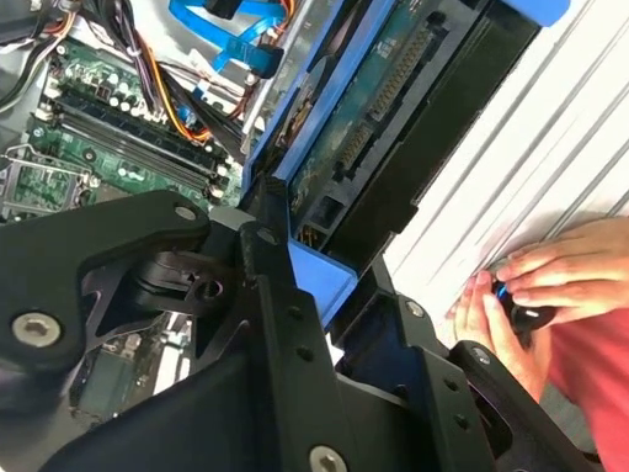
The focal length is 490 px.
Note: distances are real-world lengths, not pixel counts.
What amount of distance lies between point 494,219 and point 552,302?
0.094 m

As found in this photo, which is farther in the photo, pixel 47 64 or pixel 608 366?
pixel 608 366

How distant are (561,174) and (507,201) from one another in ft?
0.176

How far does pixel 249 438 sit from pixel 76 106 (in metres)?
0.370

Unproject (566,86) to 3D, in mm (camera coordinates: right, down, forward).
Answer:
(217, -128, 439)

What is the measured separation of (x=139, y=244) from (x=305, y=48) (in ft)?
0.655

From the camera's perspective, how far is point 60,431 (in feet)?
0.205

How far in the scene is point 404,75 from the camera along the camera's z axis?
0.382 feet

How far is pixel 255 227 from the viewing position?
116 mm

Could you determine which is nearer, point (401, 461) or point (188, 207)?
point (401, 461)

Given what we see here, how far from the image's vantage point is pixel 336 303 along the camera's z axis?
0.133m

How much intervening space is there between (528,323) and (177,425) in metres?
0.487

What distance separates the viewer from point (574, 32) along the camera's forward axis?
419 millimetres

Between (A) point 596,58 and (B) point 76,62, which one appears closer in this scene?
(B) point 76,62

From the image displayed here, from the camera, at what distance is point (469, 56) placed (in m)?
0.112

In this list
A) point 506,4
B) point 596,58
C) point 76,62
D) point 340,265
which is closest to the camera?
point 506,4

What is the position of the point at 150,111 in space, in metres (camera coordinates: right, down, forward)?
(-0.125, -0.095, 0.369)

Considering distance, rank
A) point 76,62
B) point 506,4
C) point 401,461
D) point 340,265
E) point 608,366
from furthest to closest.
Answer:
1. point 608,366
2. point 76,62
3. point 340,265
4. point 506,4
5. point 401,461

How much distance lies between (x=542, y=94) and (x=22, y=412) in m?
0.470

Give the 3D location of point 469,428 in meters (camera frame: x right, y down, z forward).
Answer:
(0.026, 0.033, 0.083)

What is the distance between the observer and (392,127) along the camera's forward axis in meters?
0.121

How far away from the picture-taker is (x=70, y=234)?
0.082m

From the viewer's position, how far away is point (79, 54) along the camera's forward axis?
37.1 cm
